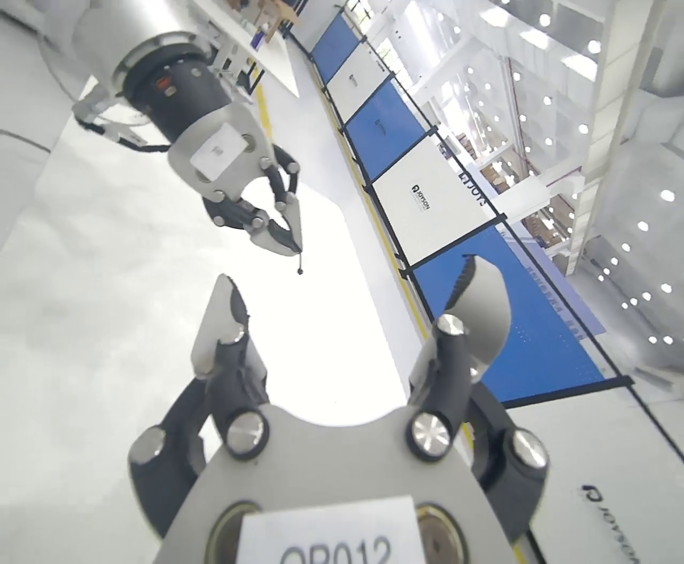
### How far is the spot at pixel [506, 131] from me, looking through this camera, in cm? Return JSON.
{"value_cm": 516.2}

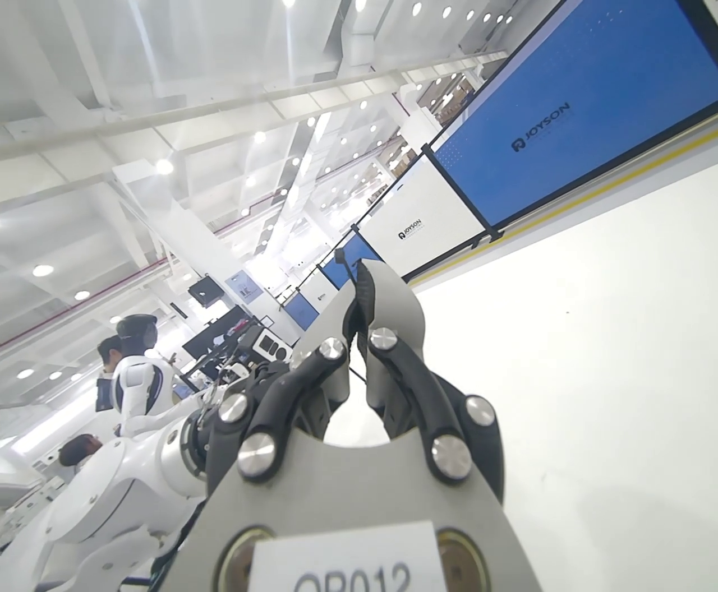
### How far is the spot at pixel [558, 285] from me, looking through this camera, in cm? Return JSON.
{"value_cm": 32.7}

